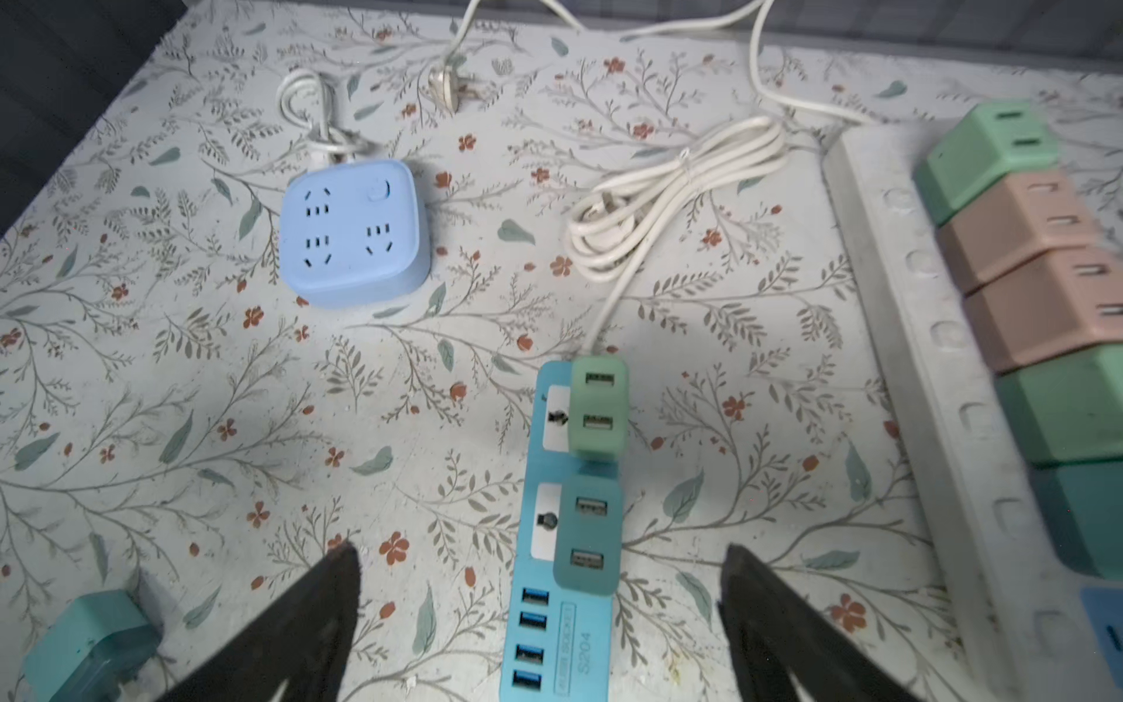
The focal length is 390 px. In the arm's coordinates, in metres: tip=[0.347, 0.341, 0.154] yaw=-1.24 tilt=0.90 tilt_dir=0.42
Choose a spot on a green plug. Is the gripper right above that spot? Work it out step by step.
Green plug: at (598, 404)
Spot straight below the gripper: (556, 552)
Offset right in the image ≈ 0.020 m
Offset up in the image ≈ 0.055 m
Image right, in the arm's axes = (cos(yaw), sin(yaw)) = (cos(-1.24), sin(-1.24)) = (0.325, -0.946)
Image up, in the arm's axes = (-sin(yaw), cos(yaw)) = (0.946, 0.325)
Move = offset right * image right + offset up * image up = 0.020 * (0.325, -0.946) + 0.055 * (0.946, 0.325) = (0.059, -0.001) m
New position = tip + move = (0.347, 0.341) + (0.059, -0.001) = (0.406, 0.340) m
Distance to move = sqrt(0.059^2 + (-0.001)^2) = 0.059 m
Lined up (within 0.02 m)? 0.059 >= 0.02, so no
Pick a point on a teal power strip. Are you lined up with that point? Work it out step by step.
Teal power strip: at (565, 632)
Spot straight below the gripper: (556, 552)
Offset right in the image ≈ -0.001 m
Offset up in the image ≈ -0.033 m
Image right, in the arm's axes = (cos(yaw), sin(yaw)) = (cos(-1.24), sin(-1.24)) = (0.325, -0.946)
Image up, in the arm's axes = (-sin(yaw), cos(yaw)) = (0.946, 0.325)
Move = offset right * image right + offset up * image up = -0.001 * (0.325, -0.946) + (-0.033) * (0.946, 0.325) = (-0.032, -0.010) m
New position = tip + move = (0.347, 0.341) + (-0.032, -0.010) = (0.315, 0.331) m
Distance to move = sqrt((-0.032)^2 + (-0.010)^2) = 0.034 m
Lined up (within 0.02 m)? 0.034 >= 0.02, so no
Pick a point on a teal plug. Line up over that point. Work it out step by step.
Teal plug: at (588, 534)
Spot straight below the gripper: (556, 552)
Offset right in the image ≈ 0.013 m
Offset up in the image ≈ 0.006 m
Image right, in the arm's axes = (cos(yaw), sin(yaw)) = (cos(-1.24), sin(-1.24)) = (0.325, -0.946)
Image up, in the arm's axes = (-sin(yaw), cos(yaw)) = (0.946, 0.325)
Move = offset right * image right + offset up * image up = 0.013 * (0.325, -0.946) + 0.006 * (0.946, 0.325) = (0.010, -0.010) m
New position = tip + move = (0.347, 0.341) + (0.010, -0.010) = (0.357, 0.331) m
Distance to move = sqrt(0.010^2 + (-0.010)^2) = 0.014 m
Lined up before moving (within 0.02 m)? 0.014 < 0.02, so yes
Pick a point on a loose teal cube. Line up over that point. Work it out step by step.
Loose teal cube: at (91, 644)
Spot straight below the gripper: (556, 552)
Offset right in the image ≈ -0.249 m
Offset up in the image ≈ -0.042 m
Image right, in the arm's axes = (cos(yaw), sin(yaw)) = (cos(-1.24), sin(-1.24)) = (0.325, -0.946)
Image up, in the arm's axes = (-sin(yaw), cos(yaw)) = (0.946, 0.325)
Move = offset right * image right + offset up * image up = -0.249 * (0.325, -0.946) + (-0.042) * (0.946, 0.325) = (-0.121, 0.222) m
New position = tip + move = (0.347, 0.341) + (-0.121, 0.222) = (0.226, 0.563) m
Distance to move = sqrt((-0.121)^2 + 0.222^2) = 0.253 m
Lined up before moving (within 0.02 m)? 0.253 >= 0.02, so no
